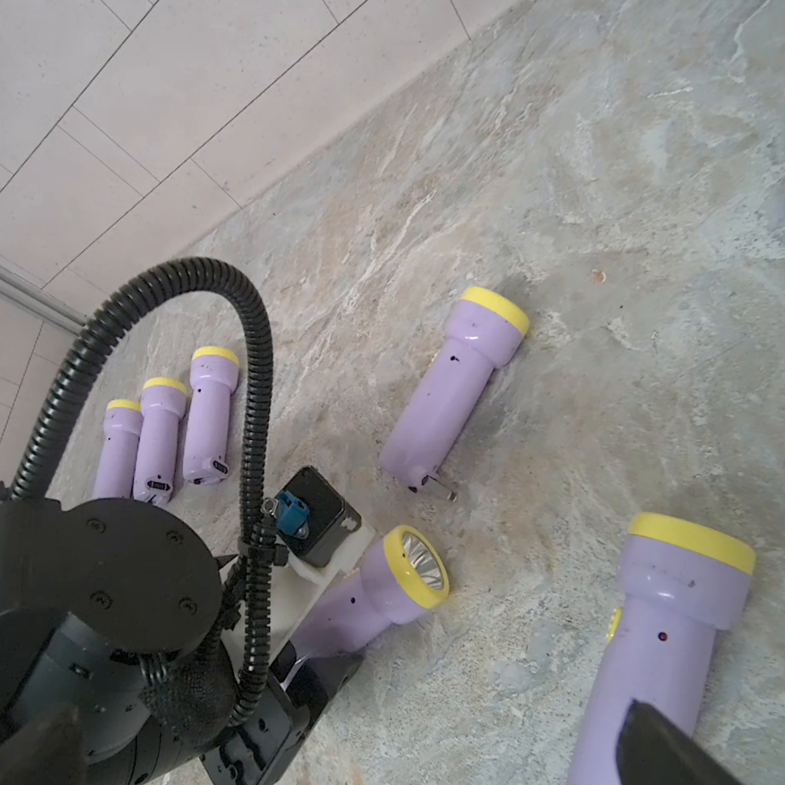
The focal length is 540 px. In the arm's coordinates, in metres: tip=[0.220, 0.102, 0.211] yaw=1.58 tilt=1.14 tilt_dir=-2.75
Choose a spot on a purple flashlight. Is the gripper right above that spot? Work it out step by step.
Purple flashlight: pixel (212, 377)
Going straight down, the gripper lands at: (648, 755)
Gap right in the picture ≈ -0.298 m
Gap up in the picture ≈ 0.289 m
Picture right, in the arm's axes = (cos(yaw), sin(yaw)) = (cos(1.58), sin(1.58)) = (-0.009, 1.000)
Picture up, in the arm's axes = (-sin(yaw), cos(yaw)) = (-1.000, -0.009)
Move = gap right × picture right + gap up × picture up = -0.298 × (-0.009, 1.000) + 0.289 × (-1.000, -0.009) = (-0.286, -0.301) m
New position = tip + move = (0.220, 0.102) + (-0.286, -0.301) = (-0.066, -0.199) m
Distance to move = √((-0.286)² + (-0.301)²) = 0.415 m
Lined up (within 0.02 m)? 0.415 ≥ 0.02, so no
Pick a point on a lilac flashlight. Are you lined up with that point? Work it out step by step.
Lilac flashlight: pixel (682, 573)
Going straight down, the gripper lands at: (648, 755)
Gap right in the picture ≈ 0.038 m
Gap up in the picture ≈ 0.056 m
Picture right, in the arm's axes = (cos(yaw), sin(yaw)) = (cos(1.58), sin(1.58)) = (-0.009, 1.000)
Picture up, in the arm's axes = (-sin(yaw), cos(yaw)) = (-1.000, -0.009)
Move = gap right × picture right + gap up × picture up = 0.038 × (-0.009, 1.000) + 0.056 × (-1.000, -0.009) = (-0.056, 0.037) m
New position = tip + move = (0.220, 0.102) + (-0.056, 0.037) = (0.164, 0.139) m
Distance to move = √((-0.056)² + 0.037²) = 0.067 m
Lined up (within 0.02 m)? 0.067 ≥ 0.02, so no
